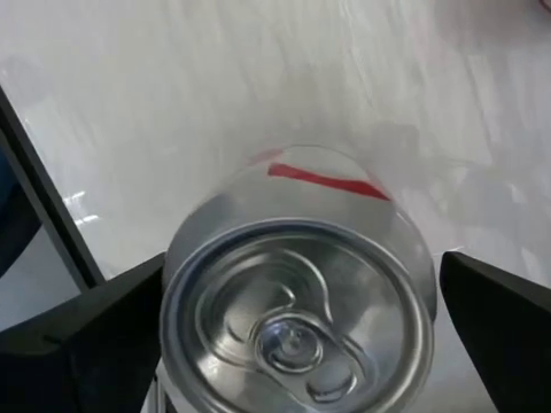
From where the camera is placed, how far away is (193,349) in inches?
3.37

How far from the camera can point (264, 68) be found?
17.9 cm

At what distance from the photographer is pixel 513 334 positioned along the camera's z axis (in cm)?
7.6

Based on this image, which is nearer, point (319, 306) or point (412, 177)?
point (319, 306)

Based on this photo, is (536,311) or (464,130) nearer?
(536,311)

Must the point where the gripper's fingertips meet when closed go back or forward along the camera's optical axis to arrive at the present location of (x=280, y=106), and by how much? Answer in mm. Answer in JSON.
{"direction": "forward", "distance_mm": 74}

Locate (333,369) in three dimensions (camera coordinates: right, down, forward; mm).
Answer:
(13, 36, 82)

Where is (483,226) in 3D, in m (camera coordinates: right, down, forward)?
(0.107, 0.010, 0.188)

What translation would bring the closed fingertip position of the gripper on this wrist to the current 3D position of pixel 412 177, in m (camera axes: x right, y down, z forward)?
(0.057, -0.033, 0.076)

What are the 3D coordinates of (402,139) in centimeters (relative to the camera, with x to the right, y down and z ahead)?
(6.2, -3.3, 18.1)

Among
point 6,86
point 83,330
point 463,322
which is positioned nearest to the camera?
point 83,330

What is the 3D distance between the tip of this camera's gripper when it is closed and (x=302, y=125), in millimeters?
96

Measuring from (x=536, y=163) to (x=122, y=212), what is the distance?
21.6cm

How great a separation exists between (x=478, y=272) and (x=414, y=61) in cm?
11.9

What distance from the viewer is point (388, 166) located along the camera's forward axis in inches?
7.28

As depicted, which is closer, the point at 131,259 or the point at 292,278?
the point at 292,278

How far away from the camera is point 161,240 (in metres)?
0.21

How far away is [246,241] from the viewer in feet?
0.26

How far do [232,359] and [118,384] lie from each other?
0.084ft

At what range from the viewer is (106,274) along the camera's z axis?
22.2 cm

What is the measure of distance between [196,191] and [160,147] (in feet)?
0.10

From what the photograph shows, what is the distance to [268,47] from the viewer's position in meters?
0.18

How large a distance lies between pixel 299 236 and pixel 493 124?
0.474ft

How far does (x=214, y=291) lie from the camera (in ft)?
0.27

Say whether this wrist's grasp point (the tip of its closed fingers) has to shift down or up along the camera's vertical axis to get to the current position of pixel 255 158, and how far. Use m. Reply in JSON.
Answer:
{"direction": "up", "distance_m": 0.043}

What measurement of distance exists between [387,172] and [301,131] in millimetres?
48

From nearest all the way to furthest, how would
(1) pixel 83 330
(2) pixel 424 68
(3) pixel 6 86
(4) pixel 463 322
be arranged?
1. (1) pixel 83 330
2. (4) pixel 463 322
3. (2) pixel 424 68
4. (3) pixel 6 86
